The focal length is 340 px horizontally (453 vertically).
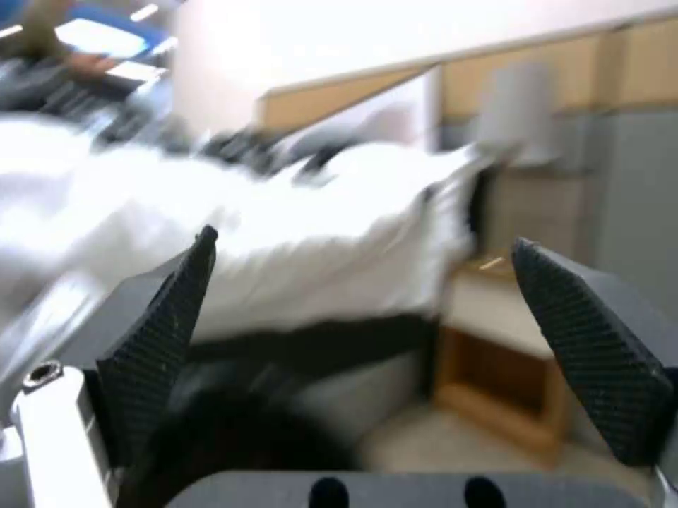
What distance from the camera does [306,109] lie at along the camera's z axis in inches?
88.06

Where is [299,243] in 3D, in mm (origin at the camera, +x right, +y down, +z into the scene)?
(-88, -20, 735)

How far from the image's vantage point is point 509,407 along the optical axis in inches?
49.62

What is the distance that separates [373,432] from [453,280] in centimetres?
49.0

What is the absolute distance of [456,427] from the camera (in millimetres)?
1215

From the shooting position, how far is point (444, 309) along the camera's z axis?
49.72 inches

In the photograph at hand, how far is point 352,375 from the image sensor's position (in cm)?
100.6

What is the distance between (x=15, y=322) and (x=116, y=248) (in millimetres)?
129

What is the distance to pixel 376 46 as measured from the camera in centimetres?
193.2

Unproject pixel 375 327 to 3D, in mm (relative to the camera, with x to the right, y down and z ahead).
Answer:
(109, 170, 1075)

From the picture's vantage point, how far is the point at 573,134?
1247mm

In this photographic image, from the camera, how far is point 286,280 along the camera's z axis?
724mm

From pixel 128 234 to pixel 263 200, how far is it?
0.273m

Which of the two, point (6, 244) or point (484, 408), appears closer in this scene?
point (6, 244)

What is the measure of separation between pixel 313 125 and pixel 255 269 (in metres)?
1.613

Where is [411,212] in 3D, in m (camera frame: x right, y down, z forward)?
(0.220, -0.101, 1.065)

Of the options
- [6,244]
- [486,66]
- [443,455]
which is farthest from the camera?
[486,66]

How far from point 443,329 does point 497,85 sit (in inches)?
26.89

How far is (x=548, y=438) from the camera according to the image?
3.613 feet

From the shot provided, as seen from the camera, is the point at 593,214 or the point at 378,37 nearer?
the point at 593,214

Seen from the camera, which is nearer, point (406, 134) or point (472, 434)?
point (472, 434)

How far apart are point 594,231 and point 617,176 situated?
15.3cm

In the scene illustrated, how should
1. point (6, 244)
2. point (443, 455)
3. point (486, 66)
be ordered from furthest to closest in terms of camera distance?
point (486, 66) > point (443, 455) > point (6, 244)
